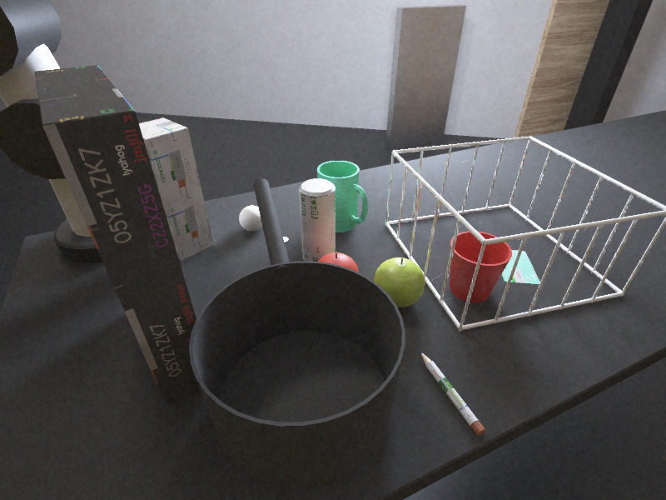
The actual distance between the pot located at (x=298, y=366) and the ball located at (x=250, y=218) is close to 30.5 cm.
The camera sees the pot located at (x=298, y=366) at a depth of 46.2 cm.
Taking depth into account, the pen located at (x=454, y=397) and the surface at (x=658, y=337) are 30.7 cm apart.
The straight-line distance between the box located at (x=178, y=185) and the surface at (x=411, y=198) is 45.8 cm.
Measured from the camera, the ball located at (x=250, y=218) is 67.5 cm away.
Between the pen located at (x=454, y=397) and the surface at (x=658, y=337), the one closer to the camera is the pen located at (x=454, y=397).
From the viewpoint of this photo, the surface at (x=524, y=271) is 61.3 cm away.
